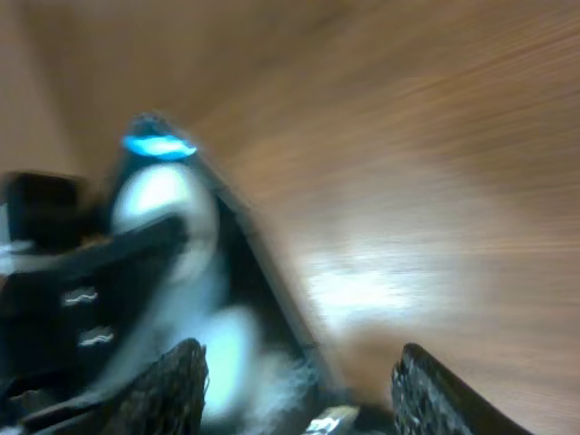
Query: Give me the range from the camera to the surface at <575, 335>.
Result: about 8.4 in
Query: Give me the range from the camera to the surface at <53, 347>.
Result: about 7.1 in
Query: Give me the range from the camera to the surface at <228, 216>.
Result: about 6.8 in
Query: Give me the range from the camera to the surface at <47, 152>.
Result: about 30.8 in
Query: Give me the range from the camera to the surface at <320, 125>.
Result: about 12.3 in
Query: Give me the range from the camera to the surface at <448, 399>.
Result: about 2.5 in
